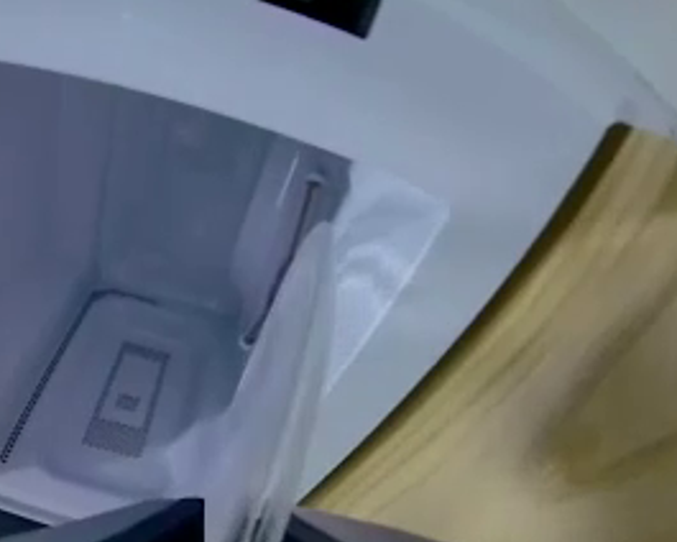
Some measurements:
quick check: point (392, 520) or point (37, 323) closer to cam?
(A) point (392, 520) (B) point (37, 323)
Answer: A
From the camera, how far is point (527, 221)?
(A) 2.2 inches (B) 4.1 inches
Answer: B
Less than 7 inches from the camera: is that where point (433, 39) is?
(A) No (B) Yes
Answer: B
Which object has the greater depth, point (392, 287) or point (37, 384)?
(A) point (37, 384) (B) point (392, 287)
Answer: A
I'd like the distance from the camera to point (103, 446).
(A) 10.1 inches (B) 17.4 inches (C) 30.2 inches
Answer: A
